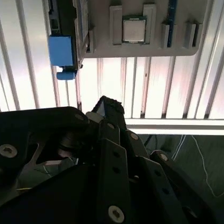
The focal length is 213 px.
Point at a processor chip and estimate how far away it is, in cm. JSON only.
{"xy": [133, 28], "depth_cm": 30.9}
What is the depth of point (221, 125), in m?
0.407
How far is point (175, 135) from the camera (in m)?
1.430
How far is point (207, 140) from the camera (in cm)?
144.3
